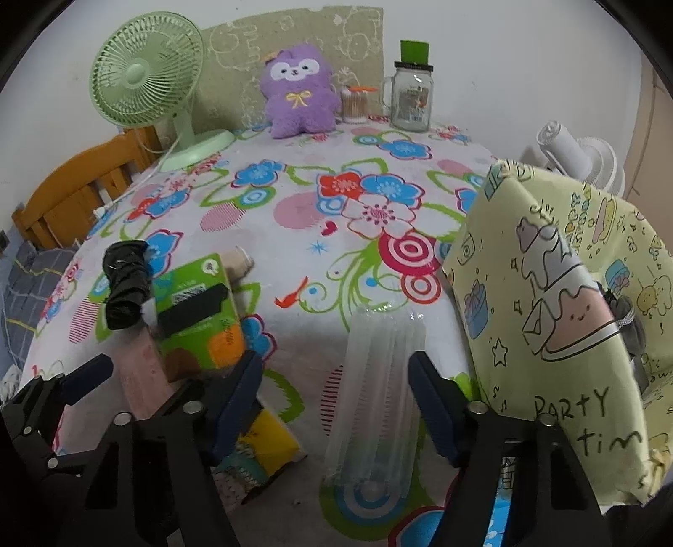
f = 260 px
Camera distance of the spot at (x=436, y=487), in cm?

Approximately 9.8 centimeters

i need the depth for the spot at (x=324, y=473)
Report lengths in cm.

Approximately 10.9 centimeters

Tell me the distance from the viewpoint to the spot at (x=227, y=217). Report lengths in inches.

Approximately 10.0 inches

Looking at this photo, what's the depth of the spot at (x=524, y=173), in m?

Approximately 0.100 meters

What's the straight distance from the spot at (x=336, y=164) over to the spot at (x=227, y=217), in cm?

Approximately 16.0 centimeters

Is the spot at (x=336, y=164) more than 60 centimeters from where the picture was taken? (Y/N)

N

